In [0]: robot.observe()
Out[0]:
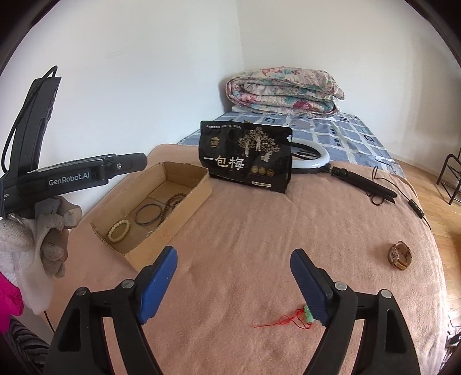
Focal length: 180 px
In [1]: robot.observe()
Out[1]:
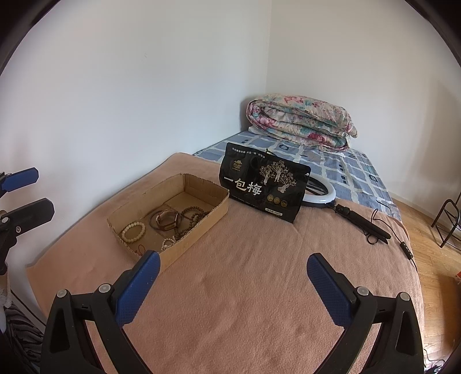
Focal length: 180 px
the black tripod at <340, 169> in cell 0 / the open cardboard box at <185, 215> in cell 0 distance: 0.418 metres
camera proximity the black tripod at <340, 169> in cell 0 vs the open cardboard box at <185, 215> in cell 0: The open cardboard box
